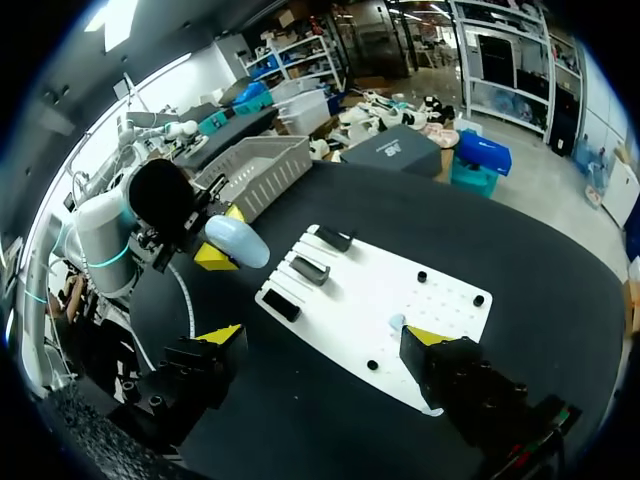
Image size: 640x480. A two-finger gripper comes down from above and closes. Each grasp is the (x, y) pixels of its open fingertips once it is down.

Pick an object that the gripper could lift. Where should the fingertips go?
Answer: [[277, 321], [295, 296]]

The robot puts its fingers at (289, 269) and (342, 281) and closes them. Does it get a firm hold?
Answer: Yes

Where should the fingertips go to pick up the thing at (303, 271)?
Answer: [[305, 287], [322, 263]]

